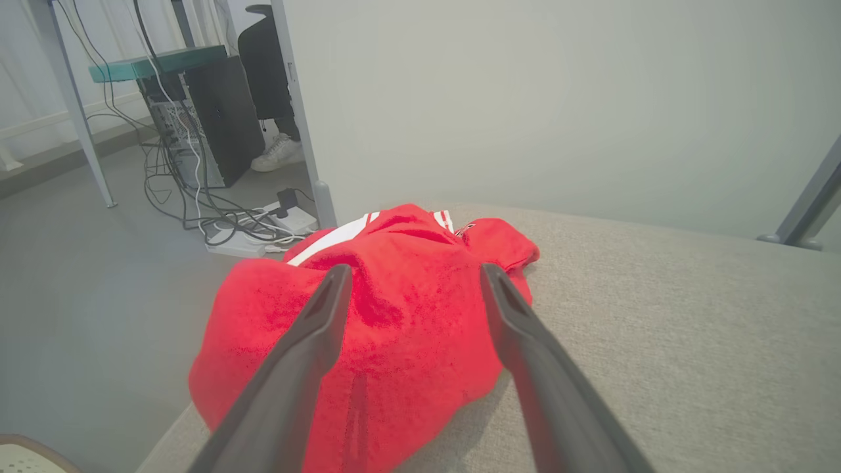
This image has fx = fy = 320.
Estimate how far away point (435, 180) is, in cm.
70.7
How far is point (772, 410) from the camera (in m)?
0.184
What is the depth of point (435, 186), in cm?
71.4
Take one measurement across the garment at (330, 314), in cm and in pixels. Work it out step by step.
Actual span ≈ 14.0 cm
Opposite edges: (231, 271), (493, 384)
Apparent span = √((493 − 231)² + (384 − 271)²) = 285 px
